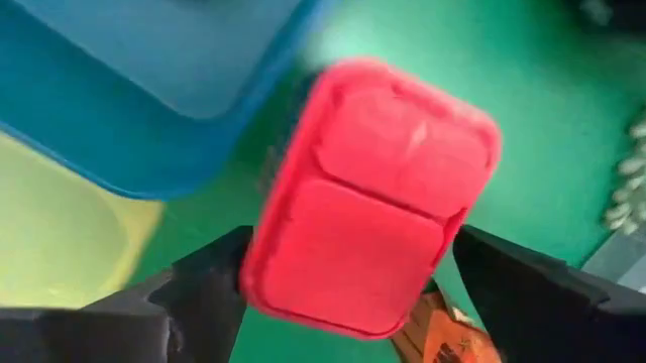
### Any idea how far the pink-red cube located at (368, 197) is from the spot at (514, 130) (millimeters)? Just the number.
122

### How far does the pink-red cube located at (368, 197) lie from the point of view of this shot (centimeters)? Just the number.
6.9

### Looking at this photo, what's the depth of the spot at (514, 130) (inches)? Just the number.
6.2

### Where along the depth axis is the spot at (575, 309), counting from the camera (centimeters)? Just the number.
6.2

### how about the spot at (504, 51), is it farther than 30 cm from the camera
no

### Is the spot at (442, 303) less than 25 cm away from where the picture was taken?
yes

